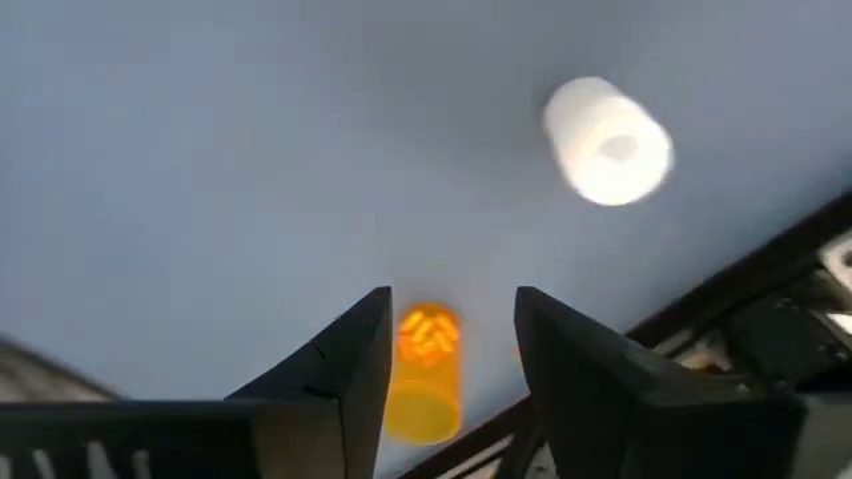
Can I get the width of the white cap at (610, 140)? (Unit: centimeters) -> ~3.3 cm.
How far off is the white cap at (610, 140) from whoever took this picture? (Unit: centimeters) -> ~14.4 cm.
